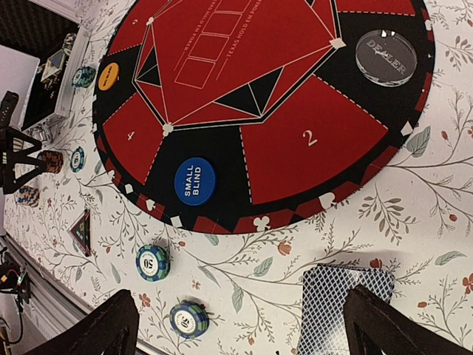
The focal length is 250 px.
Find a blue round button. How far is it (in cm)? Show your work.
Location: (194, 179)
Opposite edges: (195, 157), (195, 205)
Size in the image = 205 − 157 = 48 px
Physical size ≈ 4.8 cm
Distance = focal length × physical size ÷ size in the image = 250 × 4.8 ÷ 48 = 25.0 cm
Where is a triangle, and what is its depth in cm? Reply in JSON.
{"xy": [240, 99], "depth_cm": 24.5}
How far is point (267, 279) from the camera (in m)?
0.212
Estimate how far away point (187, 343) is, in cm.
23.3
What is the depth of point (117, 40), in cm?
35.9
